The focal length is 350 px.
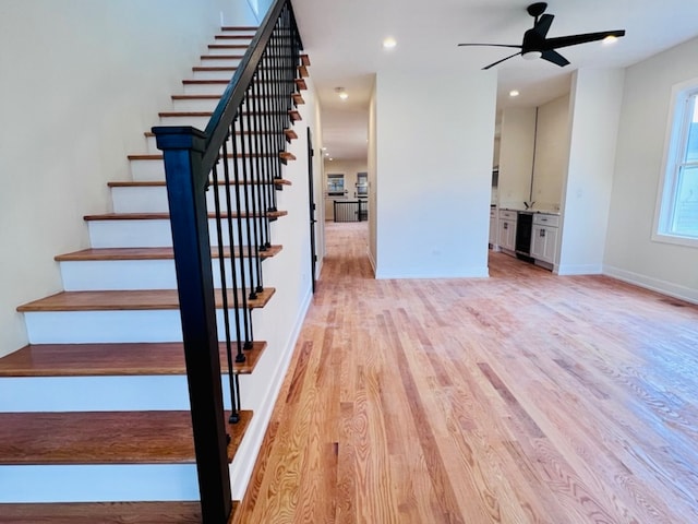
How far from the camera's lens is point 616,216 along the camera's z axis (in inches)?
186

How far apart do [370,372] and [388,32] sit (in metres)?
3.16

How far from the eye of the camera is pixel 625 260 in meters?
4.60

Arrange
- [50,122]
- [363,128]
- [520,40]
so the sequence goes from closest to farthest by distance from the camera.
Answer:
[50,122] < [520,40] < [363,128]

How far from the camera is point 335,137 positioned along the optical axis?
378 inches

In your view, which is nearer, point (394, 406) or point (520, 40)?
point (394, 406)

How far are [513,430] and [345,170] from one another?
15.2 meters

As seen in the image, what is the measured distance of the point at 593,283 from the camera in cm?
450

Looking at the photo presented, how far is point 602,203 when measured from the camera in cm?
482

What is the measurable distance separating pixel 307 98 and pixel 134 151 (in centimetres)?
219

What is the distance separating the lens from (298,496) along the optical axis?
1.33m

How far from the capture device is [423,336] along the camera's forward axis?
285 centimetres

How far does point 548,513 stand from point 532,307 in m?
2.64

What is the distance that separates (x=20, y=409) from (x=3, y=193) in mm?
841

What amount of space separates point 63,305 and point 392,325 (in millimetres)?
2329

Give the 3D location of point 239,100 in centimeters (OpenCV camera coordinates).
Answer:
(-40, -58, 125)

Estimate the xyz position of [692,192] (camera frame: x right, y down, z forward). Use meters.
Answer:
(3.80, -0.77, 3.82)

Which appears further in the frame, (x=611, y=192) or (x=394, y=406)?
(x=611, y=192)

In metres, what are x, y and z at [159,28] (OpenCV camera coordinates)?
(-1.47, -1.81, 2.68)

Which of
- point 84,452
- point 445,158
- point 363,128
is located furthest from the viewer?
point 363,128

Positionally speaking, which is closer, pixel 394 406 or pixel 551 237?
pixel 394 406

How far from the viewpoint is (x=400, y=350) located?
8.49ft

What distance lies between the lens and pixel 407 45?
3660 mm
